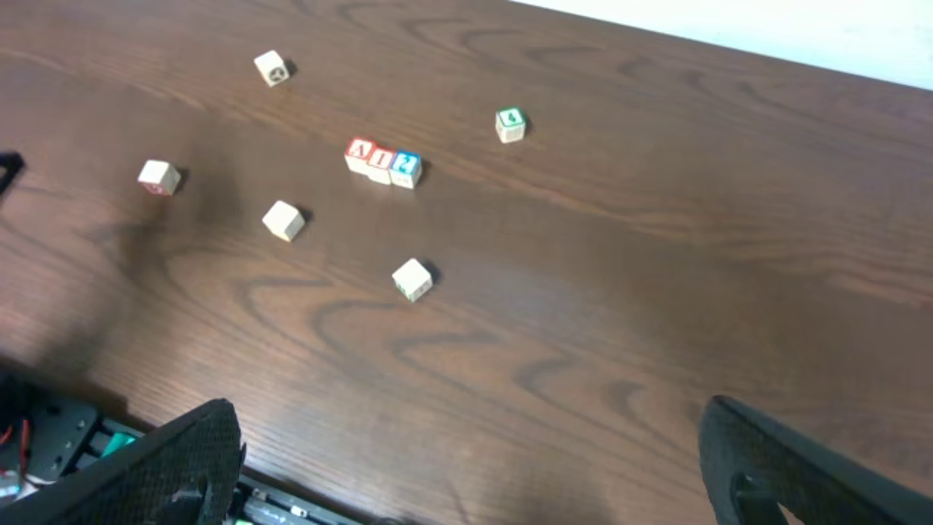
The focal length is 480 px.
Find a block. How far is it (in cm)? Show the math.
Pixel: (283, 219)
Edges: (270, 209), (298, 232)
Apparent span = √((298 − 270)² + (232 − 209)²) = 36 px
Actual span ≈ 4.1 cm
Depth = focal length × actual span / apparent span = 480 × 4.1 / 36 = 54.7 cm
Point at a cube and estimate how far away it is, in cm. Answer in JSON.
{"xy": [161, 177], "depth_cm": 57.3}
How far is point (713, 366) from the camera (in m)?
0.494
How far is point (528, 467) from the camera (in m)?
0.457
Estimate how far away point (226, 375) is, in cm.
50.0
